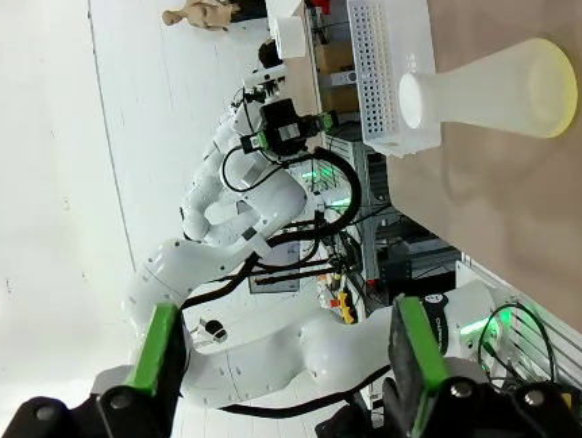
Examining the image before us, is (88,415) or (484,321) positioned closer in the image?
(88,415)

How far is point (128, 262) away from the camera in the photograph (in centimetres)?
439.5

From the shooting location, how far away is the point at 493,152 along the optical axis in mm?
607

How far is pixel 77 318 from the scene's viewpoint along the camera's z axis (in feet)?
14.505

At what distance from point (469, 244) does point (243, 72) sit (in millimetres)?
3790

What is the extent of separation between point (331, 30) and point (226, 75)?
104.8 cm

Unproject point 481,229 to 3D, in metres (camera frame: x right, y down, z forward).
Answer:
(0.279, 0.017, 0.683)

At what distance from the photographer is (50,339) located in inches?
173.66

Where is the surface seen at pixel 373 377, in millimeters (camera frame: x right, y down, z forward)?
(157, 301, 888)

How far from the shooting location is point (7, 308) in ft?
13.962

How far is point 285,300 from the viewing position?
3847 millimetres

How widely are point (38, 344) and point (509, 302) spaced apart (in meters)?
4.711

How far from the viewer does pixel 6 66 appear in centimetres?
377.2

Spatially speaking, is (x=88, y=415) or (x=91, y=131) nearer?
(x=88, y=415)

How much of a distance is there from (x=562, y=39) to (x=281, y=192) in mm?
570

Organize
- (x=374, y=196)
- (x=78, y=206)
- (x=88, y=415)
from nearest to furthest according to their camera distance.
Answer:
1. (x=88, y=415)
2. (x=374, y=196)
3. (x=78, y=206)

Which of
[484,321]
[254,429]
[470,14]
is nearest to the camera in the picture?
[470,14]

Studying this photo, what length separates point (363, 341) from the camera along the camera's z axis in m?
0.877

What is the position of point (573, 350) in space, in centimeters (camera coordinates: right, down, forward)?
(45.1, 21.5, 67.5)

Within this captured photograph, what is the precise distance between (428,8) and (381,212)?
140.8cm

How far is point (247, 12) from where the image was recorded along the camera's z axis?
3.952 metres

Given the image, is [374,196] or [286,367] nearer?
[286,367]

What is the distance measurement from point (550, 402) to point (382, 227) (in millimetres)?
2269
